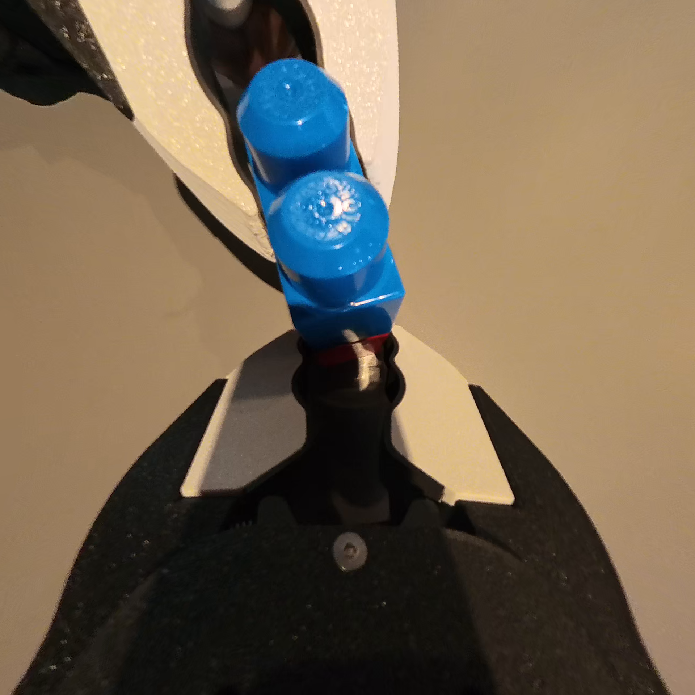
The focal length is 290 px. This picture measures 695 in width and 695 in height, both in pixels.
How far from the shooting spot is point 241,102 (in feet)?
0.23

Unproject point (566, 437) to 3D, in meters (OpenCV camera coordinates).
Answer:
(0.106, 0.044, 0.141)

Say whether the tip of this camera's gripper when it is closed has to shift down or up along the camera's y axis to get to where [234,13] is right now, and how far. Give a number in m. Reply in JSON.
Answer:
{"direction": "up", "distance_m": 0.111}

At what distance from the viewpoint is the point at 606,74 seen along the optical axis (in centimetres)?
18.8

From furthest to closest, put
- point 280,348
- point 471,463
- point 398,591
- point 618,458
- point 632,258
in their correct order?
point 632,258 > point 618,458 > point 280,348 > point 471,463 > point 398,591

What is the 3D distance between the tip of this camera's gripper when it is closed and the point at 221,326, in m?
0.07

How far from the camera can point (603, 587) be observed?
4.8cm

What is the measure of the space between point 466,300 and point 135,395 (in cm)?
17.9

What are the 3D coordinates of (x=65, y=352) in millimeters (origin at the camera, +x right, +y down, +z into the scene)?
(-148, 3, 153)

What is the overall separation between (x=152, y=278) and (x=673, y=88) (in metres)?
0.34

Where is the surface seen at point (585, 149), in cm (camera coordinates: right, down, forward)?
(14.4, -12.0, 17.7)

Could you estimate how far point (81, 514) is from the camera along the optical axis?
0.14 m

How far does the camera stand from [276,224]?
63 mm

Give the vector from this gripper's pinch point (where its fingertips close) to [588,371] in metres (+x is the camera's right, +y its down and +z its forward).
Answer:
(0.123, 0.023, 0.005)

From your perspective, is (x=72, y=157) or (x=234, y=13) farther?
(x=72, y=157)

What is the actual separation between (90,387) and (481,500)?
18.2 cm

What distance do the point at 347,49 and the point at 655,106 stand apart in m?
0.23

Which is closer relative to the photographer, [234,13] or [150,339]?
[234,13]

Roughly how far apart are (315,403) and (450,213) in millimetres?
132

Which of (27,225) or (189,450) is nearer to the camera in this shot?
(189,450)

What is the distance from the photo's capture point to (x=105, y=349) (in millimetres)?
153

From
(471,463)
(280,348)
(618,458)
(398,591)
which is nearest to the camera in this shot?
(398,591)

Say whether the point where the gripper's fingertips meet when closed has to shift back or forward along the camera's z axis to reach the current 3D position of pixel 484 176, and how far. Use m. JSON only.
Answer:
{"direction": "forward", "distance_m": 0.031}

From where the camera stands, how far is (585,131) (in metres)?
0.18

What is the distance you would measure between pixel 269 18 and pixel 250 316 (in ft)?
0.40

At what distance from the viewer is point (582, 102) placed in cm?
18.4

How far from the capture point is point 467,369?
149 mm
